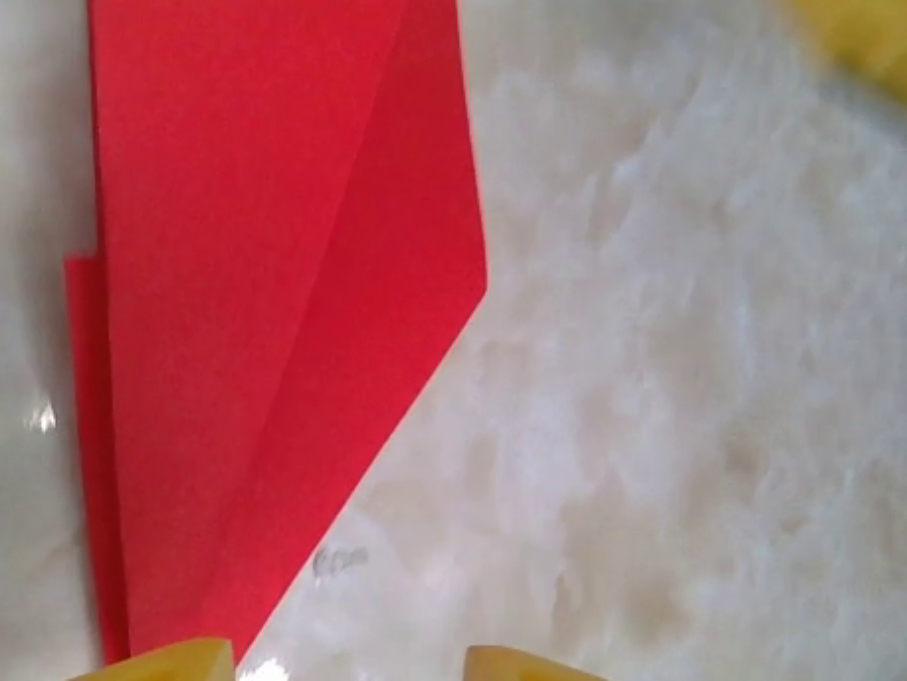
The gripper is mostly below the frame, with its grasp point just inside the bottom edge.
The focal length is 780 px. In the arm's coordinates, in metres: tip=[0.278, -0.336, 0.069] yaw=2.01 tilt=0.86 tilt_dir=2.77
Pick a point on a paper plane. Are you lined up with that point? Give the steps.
Paper plane: at (280, 270)
Going straight down, the gripper lands at: (150, 612)
Gap right in the picture: about 0.025 m
Gap up in the picture: about 0.065 m
Picture right, in the arm's axes = (cos(yaw), sin(yaw)) = (cos(2.01), sin(2.01)) = (-0.425, 0.905)
Picture up, in the arm's axes = (-sin(yaw), cos(yaw)) = (-0.905, -0.425)
Move = gap right * picture right + gap up * picture up = 0.025 * (-0.425, 0.905) + 0.065 * (-0.905, -0.425) = (-0.069, -0.005) m
Goal = tip + move = (0.278, -0.336) + (-0.069, -0.005) = (0.209, -0.341) m
Length of the move = sqrt((-0.069)^2 + (-0.005)^2) = 0.069 m
Lined up (within 0.02 m)? 0.069 >= 0.02, so no
